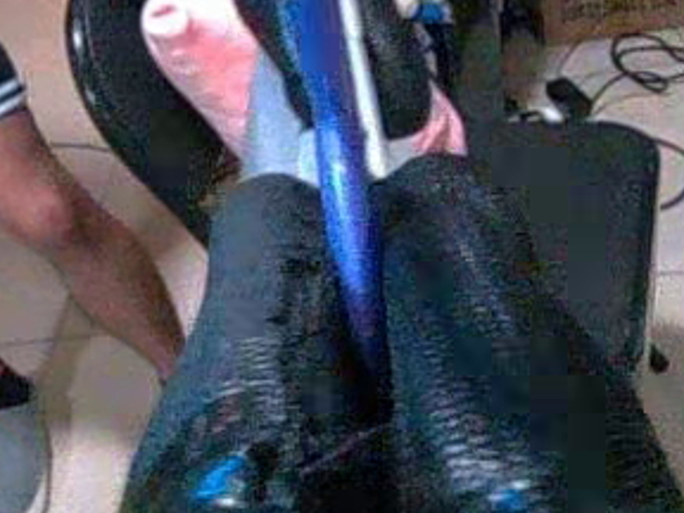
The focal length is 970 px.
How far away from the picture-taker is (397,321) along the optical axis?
2.81 inches

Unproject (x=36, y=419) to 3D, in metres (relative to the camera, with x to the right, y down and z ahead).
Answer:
(-0.395, 0.208, 1.257)

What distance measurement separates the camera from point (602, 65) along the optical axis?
1686 mm

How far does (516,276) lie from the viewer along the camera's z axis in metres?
0.07

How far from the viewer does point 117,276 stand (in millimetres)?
1076

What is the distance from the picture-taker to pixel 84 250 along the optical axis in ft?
3.40

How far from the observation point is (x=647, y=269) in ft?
2.83

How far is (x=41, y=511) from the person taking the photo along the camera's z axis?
1171mm

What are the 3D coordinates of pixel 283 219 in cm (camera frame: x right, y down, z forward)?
(-0.5, -0.3, 8.3)

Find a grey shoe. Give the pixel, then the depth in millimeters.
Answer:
(5, 459), 1185 millimeters

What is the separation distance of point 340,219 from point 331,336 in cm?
1.1

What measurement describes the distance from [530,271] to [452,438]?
19 mm

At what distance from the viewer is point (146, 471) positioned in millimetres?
65

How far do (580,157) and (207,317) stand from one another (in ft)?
2.96
